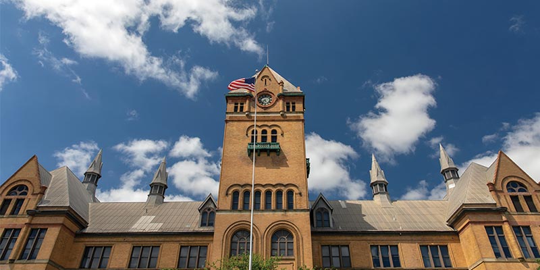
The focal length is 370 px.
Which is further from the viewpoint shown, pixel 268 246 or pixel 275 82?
pixel 275 82

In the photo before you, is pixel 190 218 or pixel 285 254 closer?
pixel 285 254

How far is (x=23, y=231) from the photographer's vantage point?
3769 centimetres

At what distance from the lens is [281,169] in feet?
134

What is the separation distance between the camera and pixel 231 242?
36.5 metres

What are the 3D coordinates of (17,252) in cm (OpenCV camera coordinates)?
(-2472, 1145, 3656)

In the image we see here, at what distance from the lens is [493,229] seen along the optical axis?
36.3m

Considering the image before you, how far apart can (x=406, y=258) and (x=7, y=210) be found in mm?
42204

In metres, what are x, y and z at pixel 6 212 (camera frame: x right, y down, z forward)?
(-27.89, 8.18, 39.56)

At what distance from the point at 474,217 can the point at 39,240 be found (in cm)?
4360

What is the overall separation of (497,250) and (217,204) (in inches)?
1100

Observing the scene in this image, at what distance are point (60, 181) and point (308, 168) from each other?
2925 centimetres

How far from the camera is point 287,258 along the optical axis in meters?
35.2

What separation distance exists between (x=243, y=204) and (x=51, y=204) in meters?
20.4

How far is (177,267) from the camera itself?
38.5 m

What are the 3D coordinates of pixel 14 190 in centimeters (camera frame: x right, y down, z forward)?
(-2806, 612, 4106)

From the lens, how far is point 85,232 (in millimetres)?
40938

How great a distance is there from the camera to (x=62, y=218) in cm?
3891

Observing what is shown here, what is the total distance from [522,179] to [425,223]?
10.9 meters

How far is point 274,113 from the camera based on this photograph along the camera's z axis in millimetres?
45906

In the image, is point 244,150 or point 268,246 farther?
point 244,150
